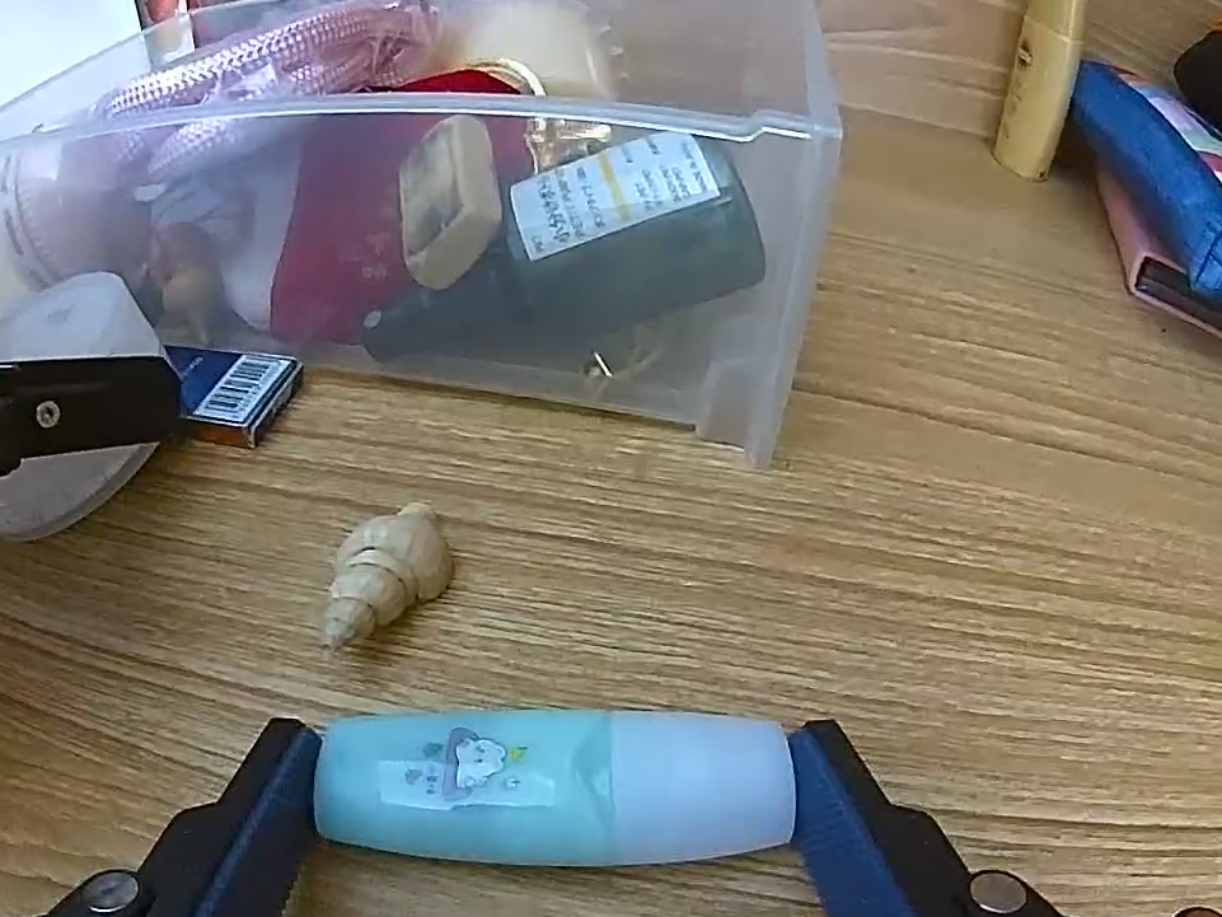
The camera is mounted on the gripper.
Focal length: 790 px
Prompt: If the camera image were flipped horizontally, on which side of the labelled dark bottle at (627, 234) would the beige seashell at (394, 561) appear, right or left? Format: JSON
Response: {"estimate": "right"}

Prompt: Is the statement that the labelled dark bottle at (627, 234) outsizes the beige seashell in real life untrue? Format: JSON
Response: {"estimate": "no"}

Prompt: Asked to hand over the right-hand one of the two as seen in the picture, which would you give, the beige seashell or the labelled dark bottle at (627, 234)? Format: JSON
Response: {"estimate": "the labelled dark bottle"}

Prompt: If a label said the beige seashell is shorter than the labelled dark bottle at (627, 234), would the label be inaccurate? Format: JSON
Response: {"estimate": "no"}

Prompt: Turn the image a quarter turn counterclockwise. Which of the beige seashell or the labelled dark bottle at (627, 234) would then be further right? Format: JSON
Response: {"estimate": "the beige seashell"}

